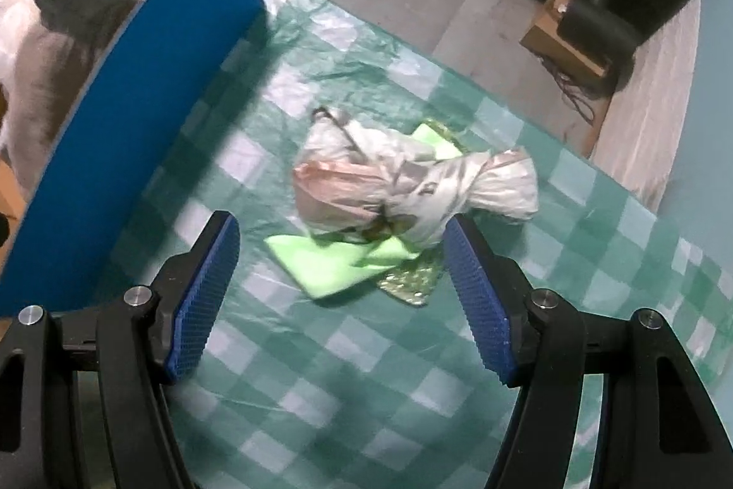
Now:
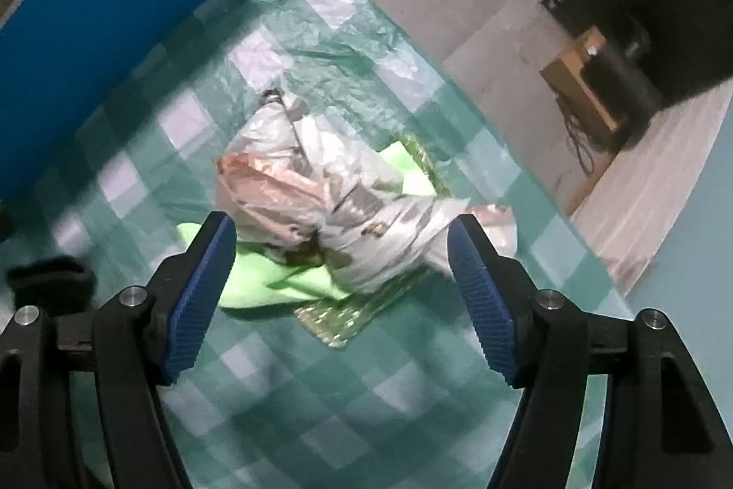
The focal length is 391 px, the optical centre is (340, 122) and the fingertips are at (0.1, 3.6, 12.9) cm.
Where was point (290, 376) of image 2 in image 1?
[389, 343]
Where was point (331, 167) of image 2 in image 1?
[382, 152]
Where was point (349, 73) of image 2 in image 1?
[367, 83]
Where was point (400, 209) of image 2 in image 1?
[442, 169]
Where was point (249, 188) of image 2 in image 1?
[323, 186]
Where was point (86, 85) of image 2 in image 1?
[146, 150]
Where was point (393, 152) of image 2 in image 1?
[421, 133]
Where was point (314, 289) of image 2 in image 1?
[390, 257]
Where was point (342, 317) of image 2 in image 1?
[418, 276]
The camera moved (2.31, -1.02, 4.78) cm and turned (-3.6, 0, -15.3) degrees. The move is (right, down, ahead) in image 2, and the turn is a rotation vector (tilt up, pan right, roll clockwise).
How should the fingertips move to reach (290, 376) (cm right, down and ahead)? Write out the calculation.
Same point in image 1: (389, 343)
Lens distortion: too large to triangulate
Depth ≈ 18.9 cm
Right of the camera ≈ -2.9 cm
Down from the camera ≈ 14.6 cm
Offset = (right, down, depth) − fingertips = (-2.9, 14.6, 18.9) − (0.1, 3.6, 12.9) = (-3.0, 11.0, 6.0) cm
Would closing now pinch that exact spot? no
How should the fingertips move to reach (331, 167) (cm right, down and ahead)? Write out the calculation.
Same point in image 1: (382, 152)
Lens distortion: small
Without the rotation = (382, 152) rotated by (3.6, 0, 15.3) degrees = (376, 138)
Parallax in x = 376 − 331 = 45 px
Pixels from centre = 376 − 340 = 36 px
Depth = (focal length × move right − pixels from centre × move ahead) / parallax = (391 × 2.31 − 36 × 4.78) / 45 = (903.21 − 172.08) / 45 = 731.13 / 45 = 16.2 cm
Right of the camera = (x − centre x) × depth / focal length = (331 − 340) × 16.2 / 391 = -0.4 cm
Down from the camera = (y − centre y) × depth / focal length = (167 − 122) × 16.2 / 391 = 1.9 cm
Offset = (right, down, depth) − fingertips = (-0.4, 1.9, 16.2) − (0.1, 3.6, 12.9) = (-0.5, -1.7, 3.3) cm
Would closing now pinch that exact spot? no
